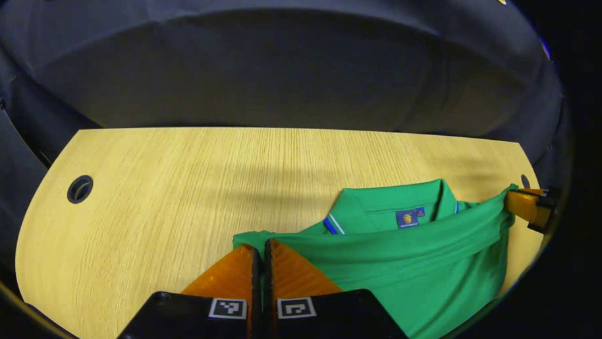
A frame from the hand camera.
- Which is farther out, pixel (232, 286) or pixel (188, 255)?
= pixel (188, 255)
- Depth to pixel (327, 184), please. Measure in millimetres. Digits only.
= 227
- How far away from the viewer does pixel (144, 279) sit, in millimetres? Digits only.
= 139
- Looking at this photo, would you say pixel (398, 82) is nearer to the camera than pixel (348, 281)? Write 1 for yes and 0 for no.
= 0
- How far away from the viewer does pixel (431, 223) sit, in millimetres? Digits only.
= 203
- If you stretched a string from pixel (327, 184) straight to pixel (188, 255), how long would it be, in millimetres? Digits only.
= 165
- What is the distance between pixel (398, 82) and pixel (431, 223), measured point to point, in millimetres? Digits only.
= 184
